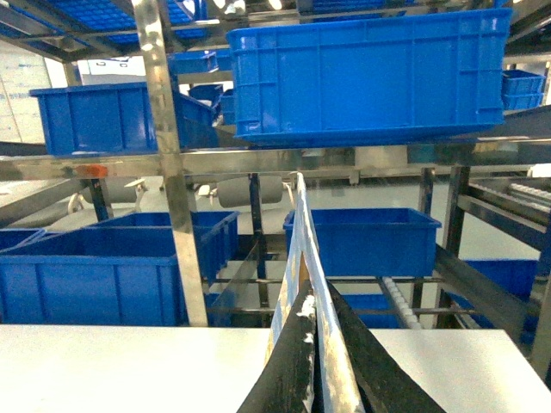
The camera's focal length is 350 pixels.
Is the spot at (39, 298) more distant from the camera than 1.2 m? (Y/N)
N

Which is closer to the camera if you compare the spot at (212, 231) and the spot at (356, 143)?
the spot at (356, 143)

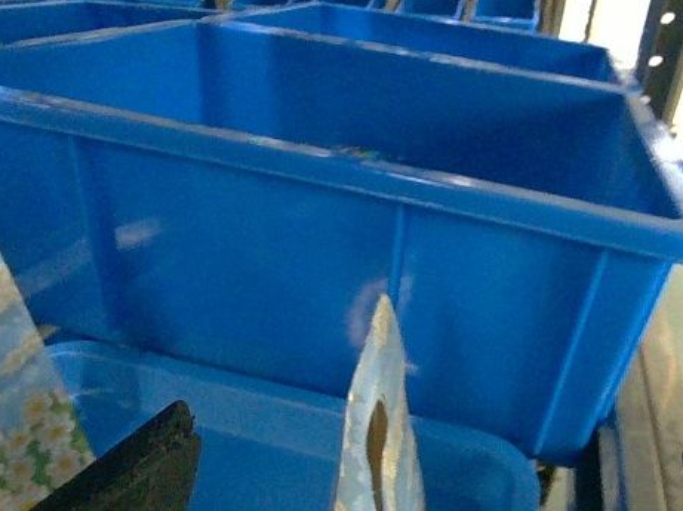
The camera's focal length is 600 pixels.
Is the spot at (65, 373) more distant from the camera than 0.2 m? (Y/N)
Y

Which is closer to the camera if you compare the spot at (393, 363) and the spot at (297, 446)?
the spot at (393, 363)

